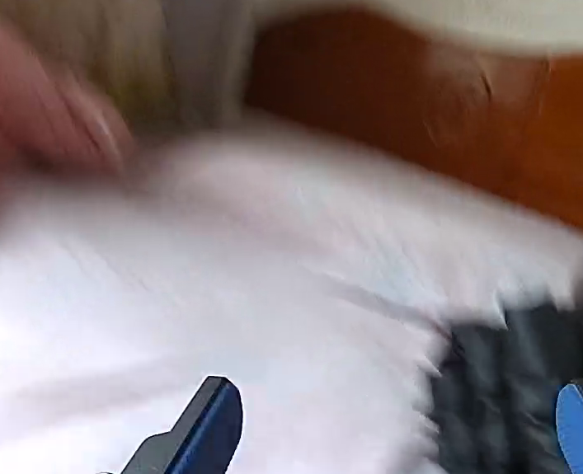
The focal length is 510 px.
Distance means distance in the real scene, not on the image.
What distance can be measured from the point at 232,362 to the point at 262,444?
0.092 metres

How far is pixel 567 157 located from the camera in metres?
0.769

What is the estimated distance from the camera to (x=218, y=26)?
126.9 centimetres

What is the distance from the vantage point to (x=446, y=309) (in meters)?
0.514

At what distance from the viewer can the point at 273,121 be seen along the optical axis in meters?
1.265

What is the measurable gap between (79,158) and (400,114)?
0.628 meters

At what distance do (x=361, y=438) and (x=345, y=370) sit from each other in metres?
0.084

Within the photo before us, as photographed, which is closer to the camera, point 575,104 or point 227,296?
point 227,296

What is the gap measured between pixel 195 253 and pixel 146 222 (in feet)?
0.322

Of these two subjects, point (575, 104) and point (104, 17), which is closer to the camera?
point (575, 104)

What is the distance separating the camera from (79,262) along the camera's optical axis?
0.488 metres

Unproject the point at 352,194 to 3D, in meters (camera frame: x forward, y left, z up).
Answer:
(0.634, -0.076, 0.054)

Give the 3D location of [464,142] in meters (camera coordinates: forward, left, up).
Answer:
(0.905, -0.321, 0.181)

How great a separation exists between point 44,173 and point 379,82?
688 mm

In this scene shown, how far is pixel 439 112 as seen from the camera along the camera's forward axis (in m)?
0.939

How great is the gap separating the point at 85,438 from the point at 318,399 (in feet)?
0.561

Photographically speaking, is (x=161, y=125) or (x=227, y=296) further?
(x=161, y=125)

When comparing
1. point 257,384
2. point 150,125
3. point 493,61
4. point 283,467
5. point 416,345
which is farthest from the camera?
point 150,125

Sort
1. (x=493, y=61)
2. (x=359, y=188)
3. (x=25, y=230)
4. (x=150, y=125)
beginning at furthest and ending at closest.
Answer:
(x=150, y=125) → (x=493, y=61) → (x=359, y=188) → (x=25, y=230)

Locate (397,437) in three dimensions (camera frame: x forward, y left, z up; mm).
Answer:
(329, -70, -140)

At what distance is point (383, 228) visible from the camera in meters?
0.592

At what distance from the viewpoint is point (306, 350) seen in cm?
42.1

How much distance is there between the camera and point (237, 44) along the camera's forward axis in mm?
1323
